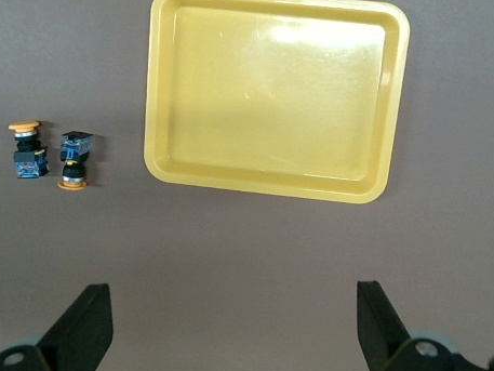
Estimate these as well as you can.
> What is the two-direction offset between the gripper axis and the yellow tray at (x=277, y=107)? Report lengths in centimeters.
right by 3.6 centimeters; up by 5.2 centimeters
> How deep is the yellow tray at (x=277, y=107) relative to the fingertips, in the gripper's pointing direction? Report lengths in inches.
16.7 inches
